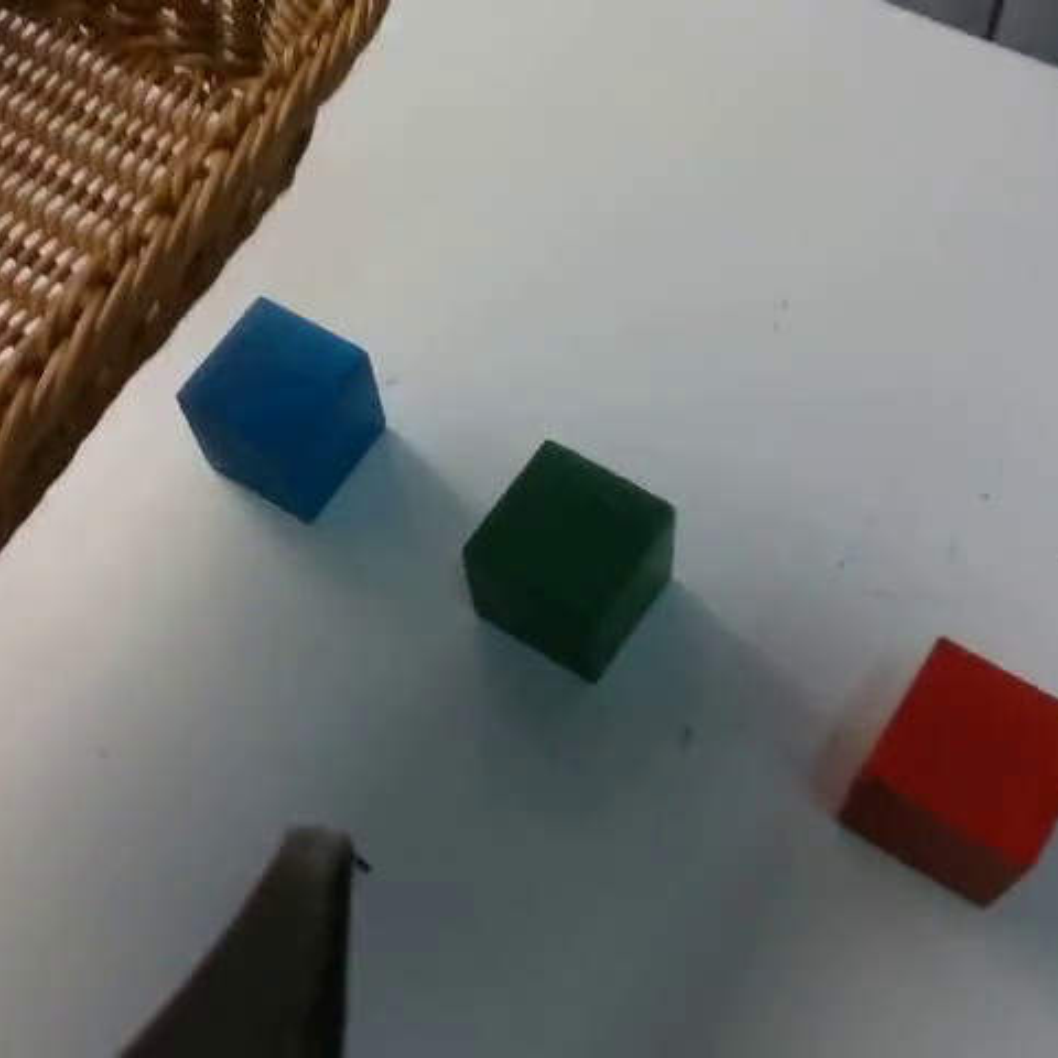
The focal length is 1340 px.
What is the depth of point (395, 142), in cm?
55.8
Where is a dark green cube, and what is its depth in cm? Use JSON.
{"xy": [569, 558], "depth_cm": 40.3}
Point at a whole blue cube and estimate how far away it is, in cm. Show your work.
Pixel: (283, 406)
Edges: (213, 350), (357, 463)
Span in pixels = sqrt((357 - 213)^2 + (463 - 350)^2) = 183 px
Physical span: about 6.5 cm
Distance from the camera = focal length * physical span / span in pixels = 1340 * 6.5 / 183 = 47.6 cm
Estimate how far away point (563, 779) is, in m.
0.428
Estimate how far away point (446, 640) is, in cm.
45.5
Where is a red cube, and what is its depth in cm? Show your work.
Pixel: (975, 768)
Edges: (915, 870), (1025, 682)
Span in pixels = sqrt((1025 - 915)^2 + (870 - 682)^2) = 218 px
Physical span: about 6.5 cm
Distance from the camera = focal length * physical span / span in pixels = 1340 * 6.5 / 218 = 40.0 cm
